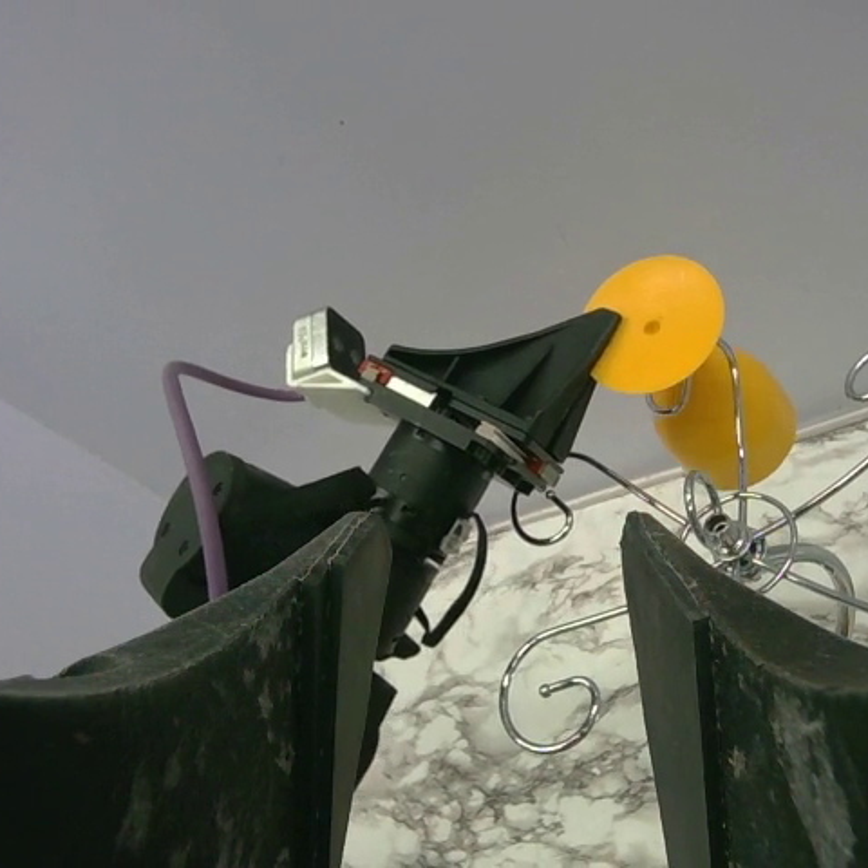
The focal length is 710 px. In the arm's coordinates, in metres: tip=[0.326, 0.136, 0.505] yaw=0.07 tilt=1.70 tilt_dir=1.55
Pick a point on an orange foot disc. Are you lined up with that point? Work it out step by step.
Orange foot disc: at (664, 297)
Where the gripper would land if lowered vertically: below the image
Offset right in the image ≈ 0.028 m
Offset up in the image ≈ 0.213 m
Image right, in the arm's axes = (cos(yaw), sin(yaw)) = (cos(0.07), sin(0.07)) = (0.998, 0.070)
Image up, in the arm's axes = (-sin(yaw), cos(yaw)) = (-0.070, 0.998)
Move = offset right * image right + offset up * image up = 0.028 * (0.998, 0.070) + 0.213 * (-0.070, 0.998) = (0.013, 0.215) m
Goal = tip + move = (0.326, 0.136) + (0.013, 0.215) = (0.339, 0.351) m
Distance to move = sqrt(0.013^2 + 0.215^2) = 0.215 m
Lined up (within 0.02 m)? 0.215 >= 0.02, so no
